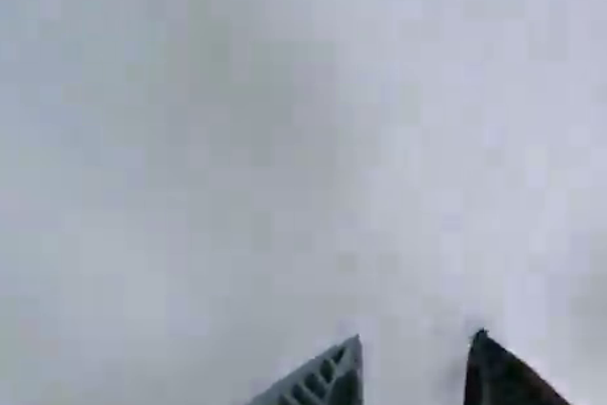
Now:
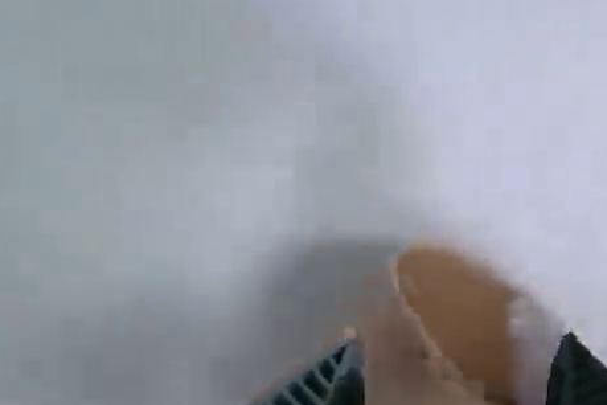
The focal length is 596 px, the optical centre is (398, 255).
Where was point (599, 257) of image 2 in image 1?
out of view
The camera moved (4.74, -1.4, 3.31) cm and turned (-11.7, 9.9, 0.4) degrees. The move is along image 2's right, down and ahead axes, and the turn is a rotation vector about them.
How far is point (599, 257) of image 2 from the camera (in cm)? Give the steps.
Match in image 1: out of view, so can't triangulate
Depth by eye ≈ 18.6 cm
